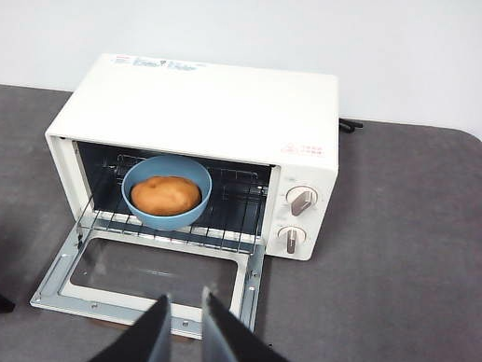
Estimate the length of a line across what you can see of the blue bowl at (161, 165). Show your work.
True size: about 11.7 cm
Opposite edges: (122, 193), (210, 193)
Size in the image = 210 - 122 = 88 px
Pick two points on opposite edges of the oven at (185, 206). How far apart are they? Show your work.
True size: about 38.5 cm
Opposite edges: (173, 333), (200, 62)
Size in the image = sqrt((200 - 173)^2 + (333 - 62)^2) = 272 px
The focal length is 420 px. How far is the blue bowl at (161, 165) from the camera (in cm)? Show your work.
Distance from the camera = focal length * true size / size in the image = 420 * 11.7 / 88 = 55.8 cm
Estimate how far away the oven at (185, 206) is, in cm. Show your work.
Distance from the camera = focal length * true size / size in the image = 420 * 38.5 / 272 = 59.4 cm
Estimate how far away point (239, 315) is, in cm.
54.3
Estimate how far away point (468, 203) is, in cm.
72.2
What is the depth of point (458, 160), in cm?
79.5
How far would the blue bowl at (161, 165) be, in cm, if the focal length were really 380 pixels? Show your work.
Distance from the camera = focal length * true size / size in the image = 380 * 11.7 / 88 = 50.5 cm
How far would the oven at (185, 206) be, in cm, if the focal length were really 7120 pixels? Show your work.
Distance from the camera = focal length * true size / size in the image = 7120 * 38.5 / 272 = 1007.8 cm
